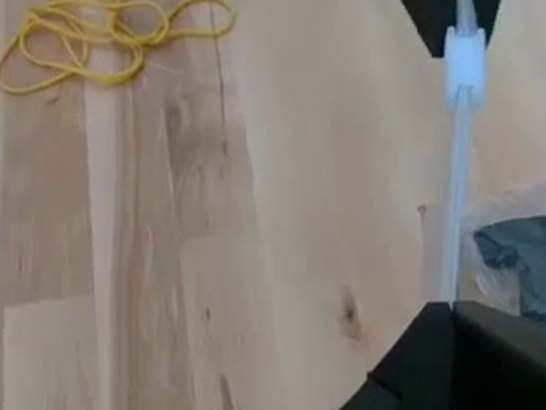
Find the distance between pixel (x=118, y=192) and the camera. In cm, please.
34.9 centimeters.
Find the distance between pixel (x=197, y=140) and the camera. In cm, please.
35.8 centimeters.
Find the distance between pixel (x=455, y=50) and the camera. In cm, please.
12.2 centimeters.
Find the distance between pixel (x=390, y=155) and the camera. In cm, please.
34.6 centimeters.
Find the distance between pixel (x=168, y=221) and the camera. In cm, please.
34.0 centimeters.
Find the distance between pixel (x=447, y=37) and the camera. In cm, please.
12.4 centimeters.
